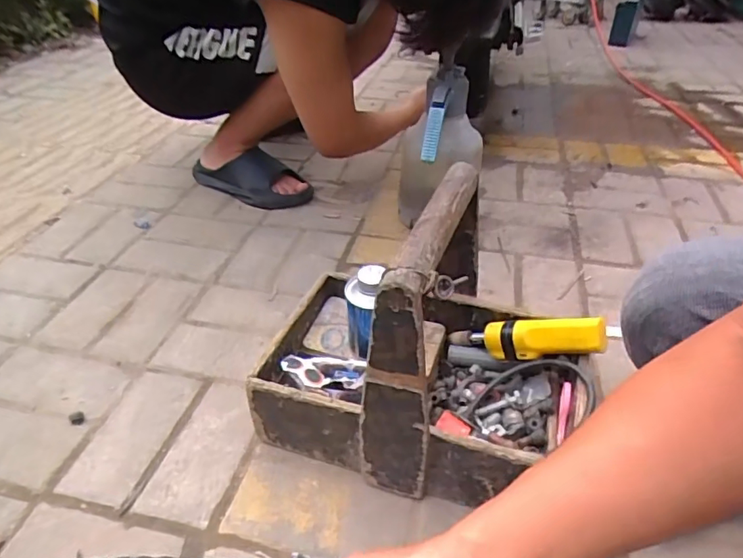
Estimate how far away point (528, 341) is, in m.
0.612
